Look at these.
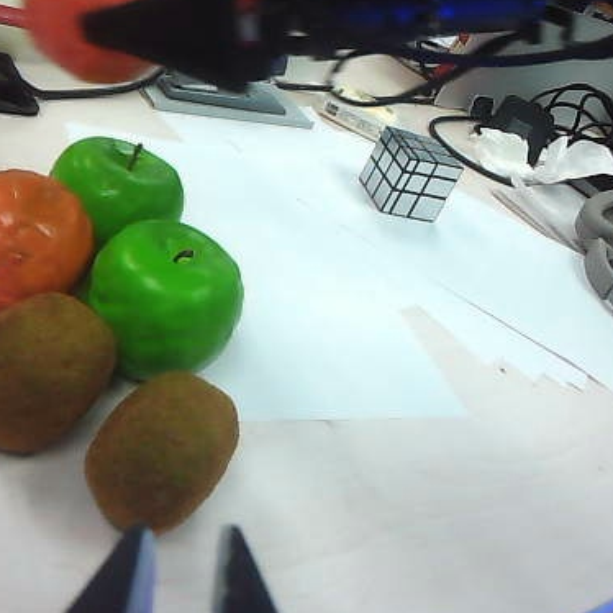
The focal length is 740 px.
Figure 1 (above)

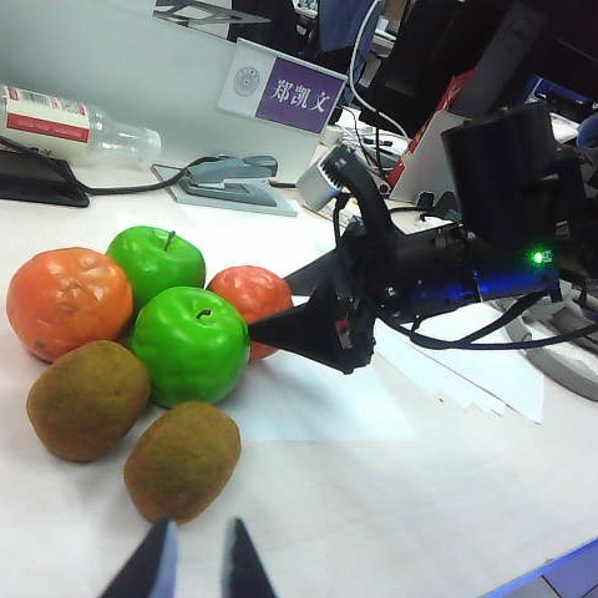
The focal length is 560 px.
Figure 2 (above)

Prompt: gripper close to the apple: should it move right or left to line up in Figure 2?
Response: left

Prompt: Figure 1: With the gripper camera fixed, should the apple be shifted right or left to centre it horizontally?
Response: right

